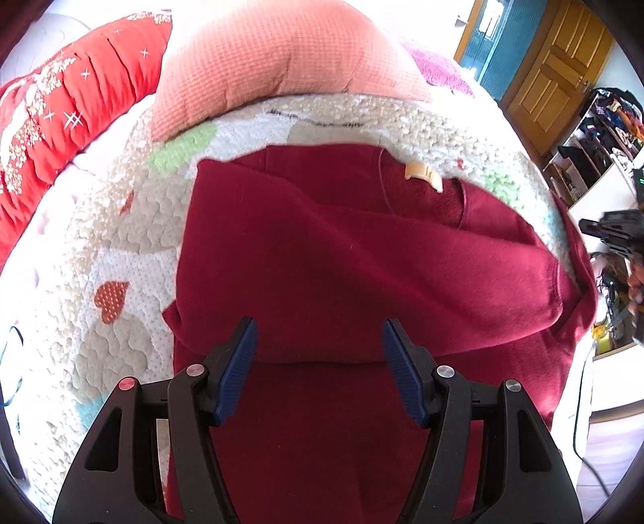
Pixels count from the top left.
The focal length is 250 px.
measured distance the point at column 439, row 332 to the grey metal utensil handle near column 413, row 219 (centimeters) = No grey metal utensil handle visible
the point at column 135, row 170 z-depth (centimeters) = 19.7
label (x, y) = column 422, row 175
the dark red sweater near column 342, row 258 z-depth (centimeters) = 15.3
